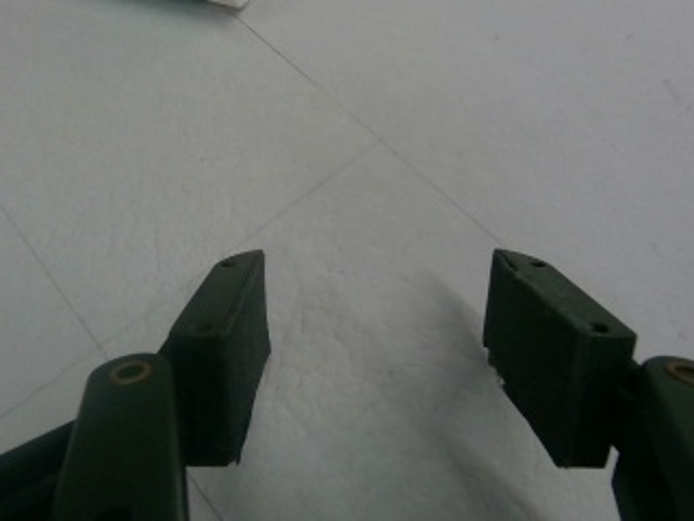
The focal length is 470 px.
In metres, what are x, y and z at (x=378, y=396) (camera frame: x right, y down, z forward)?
(0.007, 0.031, 0.109)

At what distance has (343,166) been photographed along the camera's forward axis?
135 mm

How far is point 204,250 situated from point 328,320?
0.04m

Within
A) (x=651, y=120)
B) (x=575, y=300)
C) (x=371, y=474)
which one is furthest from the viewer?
(x=651, y=120)

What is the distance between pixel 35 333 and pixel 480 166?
124mm

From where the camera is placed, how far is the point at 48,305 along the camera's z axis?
11.3 cm

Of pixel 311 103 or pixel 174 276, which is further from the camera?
pixel 311 103

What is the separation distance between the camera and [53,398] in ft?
0.34

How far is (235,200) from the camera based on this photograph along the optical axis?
5.04 inches

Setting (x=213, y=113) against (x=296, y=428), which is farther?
(x=213, y=113)

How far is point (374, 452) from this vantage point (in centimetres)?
10.4

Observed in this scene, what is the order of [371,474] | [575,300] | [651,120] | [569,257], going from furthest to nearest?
[651,120]
[569,257]
[371,474]
[575,300]

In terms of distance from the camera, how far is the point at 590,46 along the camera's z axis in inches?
6.33

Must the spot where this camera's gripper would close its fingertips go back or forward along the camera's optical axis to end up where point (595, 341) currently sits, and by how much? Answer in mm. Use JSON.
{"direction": "back", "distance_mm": 46}

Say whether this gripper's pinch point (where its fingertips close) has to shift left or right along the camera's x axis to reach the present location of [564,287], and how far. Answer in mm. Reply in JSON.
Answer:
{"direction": "right", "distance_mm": 30}

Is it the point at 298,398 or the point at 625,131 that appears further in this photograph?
the point at 625,131

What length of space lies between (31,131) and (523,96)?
0.489 feet

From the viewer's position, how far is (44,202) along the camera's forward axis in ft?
0.41

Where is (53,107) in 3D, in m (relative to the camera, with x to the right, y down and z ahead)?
(-0.088, -0.046, 0.138)

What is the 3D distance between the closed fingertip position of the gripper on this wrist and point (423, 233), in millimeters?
25

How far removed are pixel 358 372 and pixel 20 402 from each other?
7.7 cm

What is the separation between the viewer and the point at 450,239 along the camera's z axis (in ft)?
0.41

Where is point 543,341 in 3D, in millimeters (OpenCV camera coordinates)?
(32, 13, 77)

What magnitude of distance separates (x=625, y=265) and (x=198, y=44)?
14.4 cm

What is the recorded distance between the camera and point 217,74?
0.15 m

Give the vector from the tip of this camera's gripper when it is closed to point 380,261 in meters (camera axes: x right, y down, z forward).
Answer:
(0.003, -0.006, 0.010)

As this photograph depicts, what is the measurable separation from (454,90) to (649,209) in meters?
0.07
